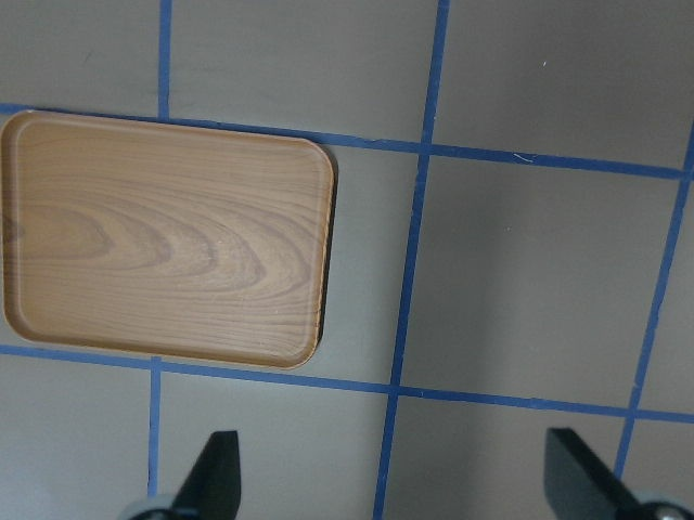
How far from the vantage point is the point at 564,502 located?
134 millimetres

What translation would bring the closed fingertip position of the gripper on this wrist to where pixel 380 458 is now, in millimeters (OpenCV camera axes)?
(19, 149, 366)

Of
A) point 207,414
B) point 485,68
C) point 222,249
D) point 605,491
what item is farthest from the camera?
point 207,414

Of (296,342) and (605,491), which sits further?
(296,342)

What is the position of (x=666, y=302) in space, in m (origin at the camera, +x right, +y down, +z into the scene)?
(0.307, 0.040, 0.487)

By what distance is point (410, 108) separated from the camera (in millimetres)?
457

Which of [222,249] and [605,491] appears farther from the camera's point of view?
[222,249]

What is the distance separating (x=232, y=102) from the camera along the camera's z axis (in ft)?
1.508

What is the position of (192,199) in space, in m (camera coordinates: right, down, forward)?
(-0.149, -0.059, 0.476)

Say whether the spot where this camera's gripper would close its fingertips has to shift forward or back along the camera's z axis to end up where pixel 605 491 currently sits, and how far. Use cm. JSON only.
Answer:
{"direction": "back", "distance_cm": 4.8}

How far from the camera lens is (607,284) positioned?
485 millimetres

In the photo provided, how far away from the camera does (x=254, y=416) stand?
0.519 m

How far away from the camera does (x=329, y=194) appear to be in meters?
0.470

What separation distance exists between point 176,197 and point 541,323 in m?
0.373

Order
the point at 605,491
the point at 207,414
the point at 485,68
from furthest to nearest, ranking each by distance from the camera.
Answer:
the point at 207,414
the point at 485,68
the point at 605,491

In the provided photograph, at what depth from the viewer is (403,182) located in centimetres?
47.0

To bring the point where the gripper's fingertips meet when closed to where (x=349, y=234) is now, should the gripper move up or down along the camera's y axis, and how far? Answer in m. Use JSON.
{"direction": "up", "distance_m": 0.084}

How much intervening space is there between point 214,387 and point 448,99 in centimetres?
36.2

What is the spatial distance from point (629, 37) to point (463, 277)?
0.845 ft

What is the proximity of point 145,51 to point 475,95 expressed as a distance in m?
0.300

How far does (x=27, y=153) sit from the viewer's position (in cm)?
47.0

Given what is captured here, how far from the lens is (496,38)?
0.444 meters

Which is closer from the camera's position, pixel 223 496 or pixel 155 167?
pixel 223 496

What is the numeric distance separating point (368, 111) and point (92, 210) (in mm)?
277

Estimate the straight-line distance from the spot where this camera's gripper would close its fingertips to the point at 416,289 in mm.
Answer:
335

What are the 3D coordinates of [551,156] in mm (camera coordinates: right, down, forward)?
(185, -97, 463)

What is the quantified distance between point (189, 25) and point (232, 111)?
0.269ft
